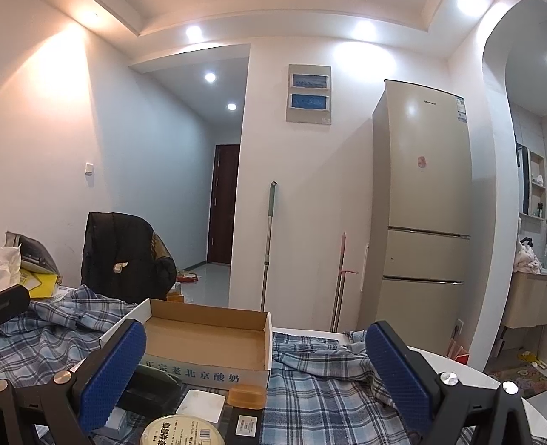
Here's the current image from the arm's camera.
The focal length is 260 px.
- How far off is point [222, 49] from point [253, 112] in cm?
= 77.2
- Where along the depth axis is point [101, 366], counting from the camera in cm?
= 6.3
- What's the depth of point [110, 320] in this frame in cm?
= 38.5
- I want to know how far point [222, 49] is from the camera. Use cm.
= 189.7
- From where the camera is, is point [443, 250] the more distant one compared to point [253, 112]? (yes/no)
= No.
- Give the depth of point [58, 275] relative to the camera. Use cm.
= 50.8
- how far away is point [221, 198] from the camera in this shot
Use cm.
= 457.1
